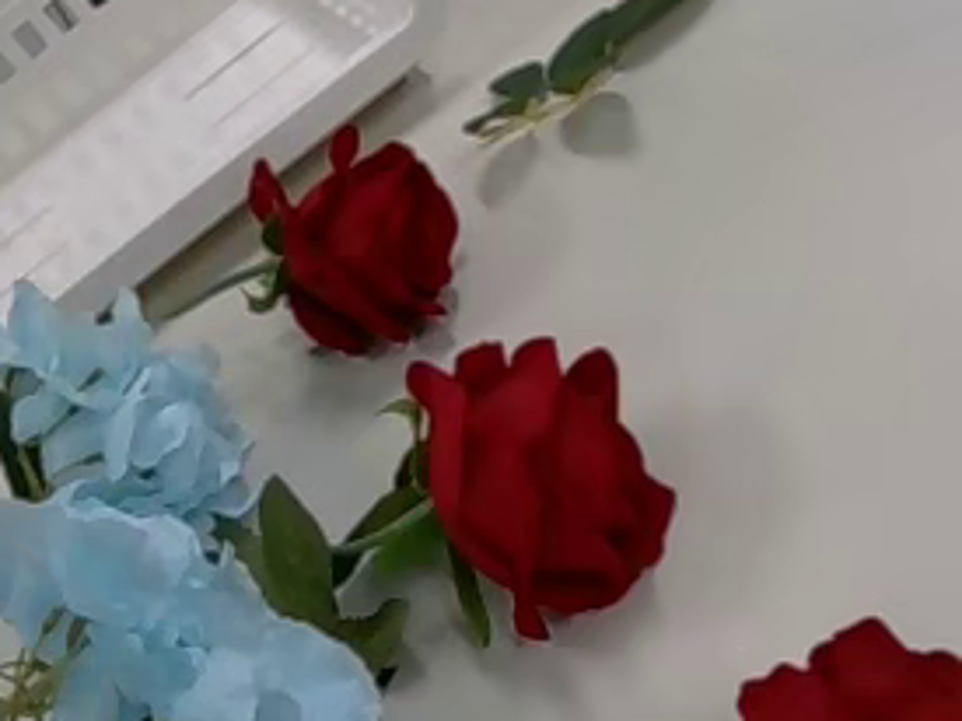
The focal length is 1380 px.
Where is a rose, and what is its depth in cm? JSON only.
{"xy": [379, 250], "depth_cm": 52.1}
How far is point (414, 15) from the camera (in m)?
0.659
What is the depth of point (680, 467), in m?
0.440
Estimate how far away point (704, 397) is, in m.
0.455
